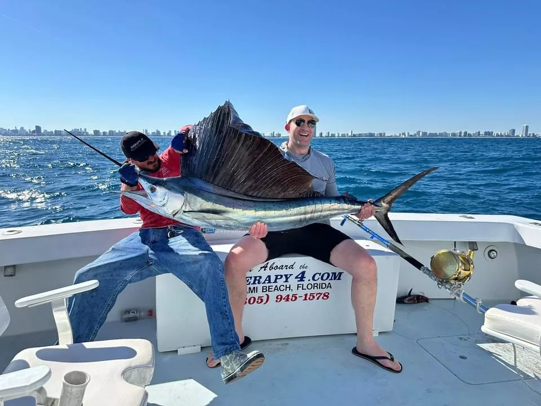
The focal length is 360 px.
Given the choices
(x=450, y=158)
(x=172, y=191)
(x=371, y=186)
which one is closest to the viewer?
(x=172, y=191)

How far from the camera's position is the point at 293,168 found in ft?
6.21

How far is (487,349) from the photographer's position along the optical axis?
7.03 ft

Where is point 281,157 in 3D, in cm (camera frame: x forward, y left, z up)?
(184, -6, 23)

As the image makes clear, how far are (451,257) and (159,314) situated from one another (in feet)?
5.40

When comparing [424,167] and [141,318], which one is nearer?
[141,318]

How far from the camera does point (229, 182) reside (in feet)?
5.83

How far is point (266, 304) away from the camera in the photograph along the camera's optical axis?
2.12 metres

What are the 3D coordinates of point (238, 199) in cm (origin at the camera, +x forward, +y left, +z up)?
(177, 16, 2)

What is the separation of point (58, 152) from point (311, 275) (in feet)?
93.1

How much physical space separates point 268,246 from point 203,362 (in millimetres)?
721

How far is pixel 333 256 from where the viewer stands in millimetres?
2096

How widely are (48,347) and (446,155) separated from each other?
21126 mm

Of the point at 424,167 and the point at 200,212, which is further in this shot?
the point at 424,167

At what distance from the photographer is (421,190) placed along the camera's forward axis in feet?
29.6

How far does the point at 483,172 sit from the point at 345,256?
1303cm

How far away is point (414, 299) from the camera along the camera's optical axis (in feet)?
9.06

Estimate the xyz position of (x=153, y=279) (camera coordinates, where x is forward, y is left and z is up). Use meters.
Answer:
(2.46, 0.81, -0.52)

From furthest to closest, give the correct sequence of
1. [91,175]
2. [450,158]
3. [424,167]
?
[450,158] → [424,167] → [91,175]

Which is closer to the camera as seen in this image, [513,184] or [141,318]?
[141,318]

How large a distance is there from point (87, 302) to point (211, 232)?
99cm

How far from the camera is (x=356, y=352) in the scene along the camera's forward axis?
2.02 metres

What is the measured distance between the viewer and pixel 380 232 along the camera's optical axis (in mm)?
2744
